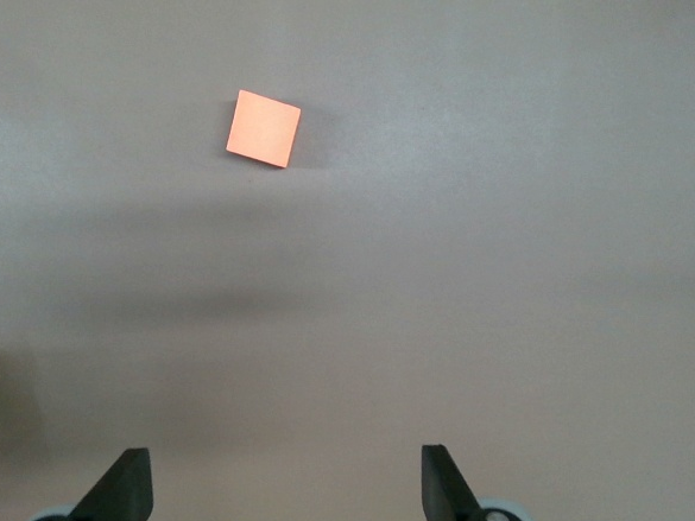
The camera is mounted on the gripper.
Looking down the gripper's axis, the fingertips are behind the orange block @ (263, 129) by 314 mm.
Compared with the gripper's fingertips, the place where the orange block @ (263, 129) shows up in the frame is higher.
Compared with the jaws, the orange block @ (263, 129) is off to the left.
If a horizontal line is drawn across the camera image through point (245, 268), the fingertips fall below it.
